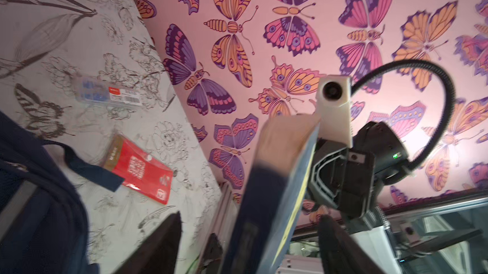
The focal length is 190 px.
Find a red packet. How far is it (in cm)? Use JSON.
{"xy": [146, 175], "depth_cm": 40.0}
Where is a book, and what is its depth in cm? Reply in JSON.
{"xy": [266, 220], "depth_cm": 7.6}
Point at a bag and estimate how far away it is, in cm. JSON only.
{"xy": [36, 213], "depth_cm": 16.9}
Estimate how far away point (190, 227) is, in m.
0.489
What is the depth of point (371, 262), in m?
0.068
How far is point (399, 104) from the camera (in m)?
0.602
